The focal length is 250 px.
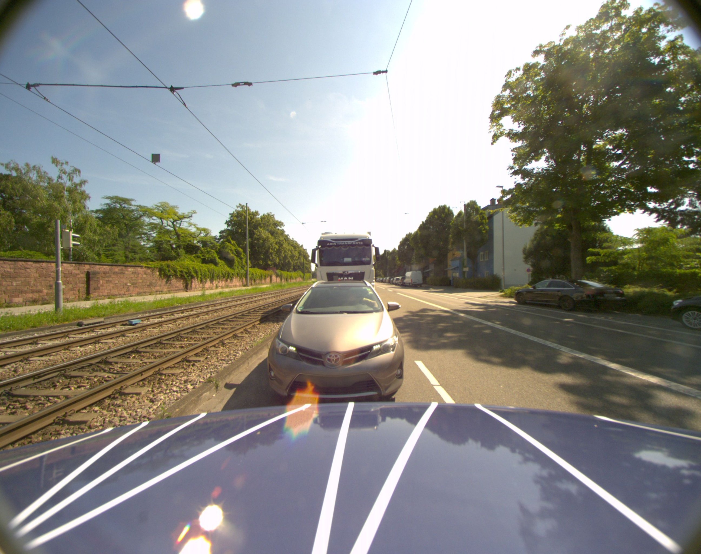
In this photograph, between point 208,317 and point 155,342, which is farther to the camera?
point 208,317

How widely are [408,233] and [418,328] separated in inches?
2310

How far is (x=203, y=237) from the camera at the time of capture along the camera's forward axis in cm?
4381

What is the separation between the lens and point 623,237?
51.7ft

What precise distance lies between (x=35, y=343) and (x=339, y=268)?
8557 mm

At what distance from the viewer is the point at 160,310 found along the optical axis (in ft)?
36.4

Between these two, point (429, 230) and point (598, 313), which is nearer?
point (598, 313)

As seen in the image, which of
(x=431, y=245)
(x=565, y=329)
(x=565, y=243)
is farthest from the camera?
(x=431, y=245)

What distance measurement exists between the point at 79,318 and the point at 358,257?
34.3 ft

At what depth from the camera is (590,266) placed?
17.9 m

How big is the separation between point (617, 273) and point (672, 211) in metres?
14.7

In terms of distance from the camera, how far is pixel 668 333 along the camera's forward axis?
288 inches

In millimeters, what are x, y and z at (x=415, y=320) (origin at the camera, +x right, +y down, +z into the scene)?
(2331, 1484, 9040)

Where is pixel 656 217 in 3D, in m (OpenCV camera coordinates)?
(27.46, -5.55, 22.18)

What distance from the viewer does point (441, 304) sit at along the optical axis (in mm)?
13621

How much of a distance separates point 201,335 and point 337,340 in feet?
20.6

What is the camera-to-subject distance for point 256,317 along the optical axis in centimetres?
1070

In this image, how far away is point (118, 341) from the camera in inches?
258

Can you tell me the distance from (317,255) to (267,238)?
4240cm

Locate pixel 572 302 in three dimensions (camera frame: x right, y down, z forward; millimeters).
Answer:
(9815, 1014, 10927)

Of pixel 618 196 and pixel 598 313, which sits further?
pixel 618 196

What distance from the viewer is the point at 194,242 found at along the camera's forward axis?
38.9 meters

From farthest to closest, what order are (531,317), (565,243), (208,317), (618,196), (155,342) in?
(565,243) → (618,196) → (208,317) → (531,317) → (155,342)
